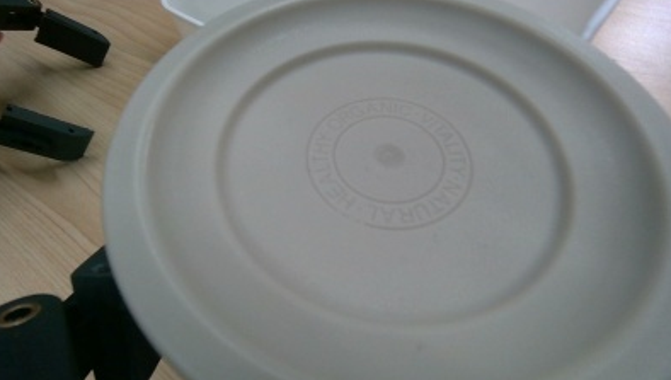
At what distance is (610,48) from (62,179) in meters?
0.365

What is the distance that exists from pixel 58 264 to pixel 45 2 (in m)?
0.298

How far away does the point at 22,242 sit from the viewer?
18.3cm

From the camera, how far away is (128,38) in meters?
0.293

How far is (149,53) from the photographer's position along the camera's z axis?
27.9cm

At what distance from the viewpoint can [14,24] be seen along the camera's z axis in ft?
0.756

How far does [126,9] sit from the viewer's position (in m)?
0.322

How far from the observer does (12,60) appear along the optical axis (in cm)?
28.0

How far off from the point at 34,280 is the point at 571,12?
30.8 cm

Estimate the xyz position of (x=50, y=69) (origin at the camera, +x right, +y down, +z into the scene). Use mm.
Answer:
(-215, -91, 272)

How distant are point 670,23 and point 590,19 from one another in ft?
0.456

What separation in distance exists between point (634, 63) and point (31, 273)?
0.375 meters

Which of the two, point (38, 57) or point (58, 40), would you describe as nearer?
point (58, 40)

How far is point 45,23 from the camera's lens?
23.8 cm

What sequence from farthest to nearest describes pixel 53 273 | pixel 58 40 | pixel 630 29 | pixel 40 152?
pixel 630 29 → pixel 58 40 → pixel 40 152 → pixel 53 273

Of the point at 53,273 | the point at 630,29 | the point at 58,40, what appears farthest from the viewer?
the point at 630,29

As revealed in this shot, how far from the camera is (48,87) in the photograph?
258 millimetres

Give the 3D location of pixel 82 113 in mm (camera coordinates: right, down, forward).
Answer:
(-168, -51, 241)

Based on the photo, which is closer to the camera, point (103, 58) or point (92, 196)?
point (92, 196)

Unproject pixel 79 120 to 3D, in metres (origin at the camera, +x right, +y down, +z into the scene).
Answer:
(-0.168, -0.046, 0.237)

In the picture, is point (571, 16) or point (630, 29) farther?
point (630, 29)

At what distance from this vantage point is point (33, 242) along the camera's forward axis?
0.182 metres

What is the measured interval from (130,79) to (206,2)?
3.04 inches
